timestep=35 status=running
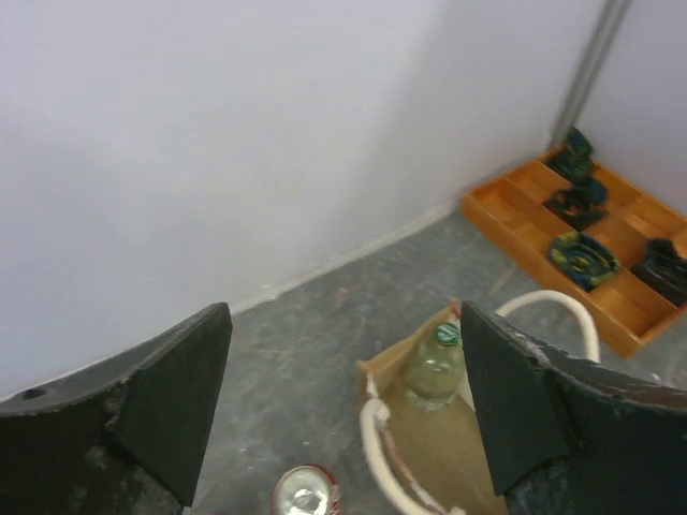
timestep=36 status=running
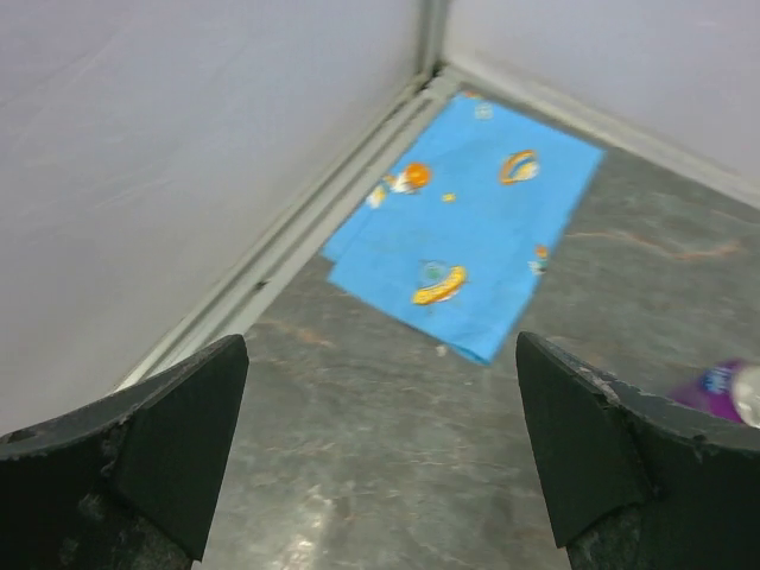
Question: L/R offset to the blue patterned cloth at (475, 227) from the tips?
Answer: right by 3.5 inches

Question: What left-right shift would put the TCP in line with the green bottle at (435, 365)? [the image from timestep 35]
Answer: right by 3.7 inches

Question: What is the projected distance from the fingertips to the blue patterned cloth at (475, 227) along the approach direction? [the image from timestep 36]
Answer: around 9.6 inches

